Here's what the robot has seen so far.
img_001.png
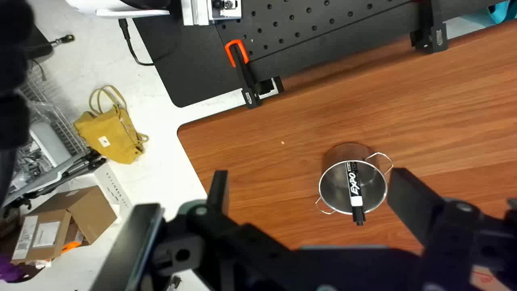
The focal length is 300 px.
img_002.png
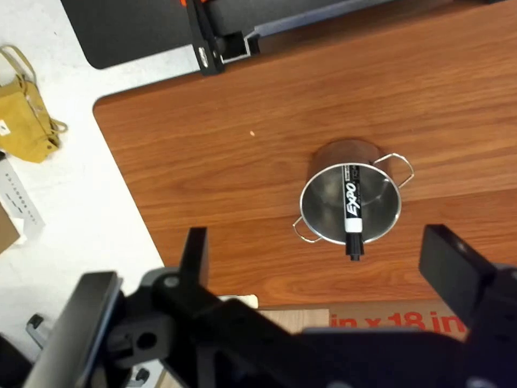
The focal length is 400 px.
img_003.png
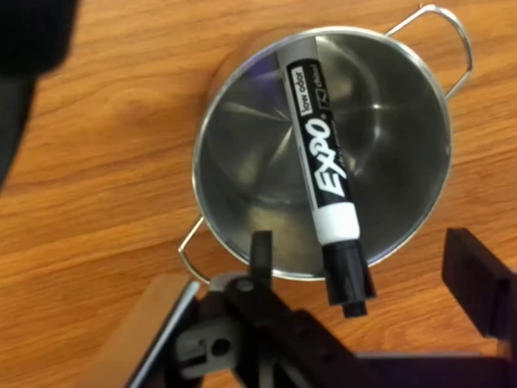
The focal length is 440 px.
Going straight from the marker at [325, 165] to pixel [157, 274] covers 0.135 metres.
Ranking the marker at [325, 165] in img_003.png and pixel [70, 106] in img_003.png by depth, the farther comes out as pixel [70, 106] in img_003.png.
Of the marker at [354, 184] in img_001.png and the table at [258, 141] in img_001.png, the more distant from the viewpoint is the table.
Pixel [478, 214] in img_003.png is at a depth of 0.258 metres.
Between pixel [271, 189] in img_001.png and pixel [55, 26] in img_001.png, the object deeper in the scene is pixel [55, 26] in img_001.png.
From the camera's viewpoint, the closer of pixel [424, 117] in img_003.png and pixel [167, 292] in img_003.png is pixel [167, 292] in img_003.png.
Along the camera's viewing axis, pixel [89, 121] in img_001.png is 1.956 metres out.
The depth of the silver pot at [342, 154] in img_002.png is 0.398 metres.
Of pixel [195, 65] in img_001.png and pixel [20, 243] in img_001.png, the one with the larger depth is pixel [20, 243] in img_001.png.
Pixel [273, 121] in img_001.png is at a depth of 0.505 metres.
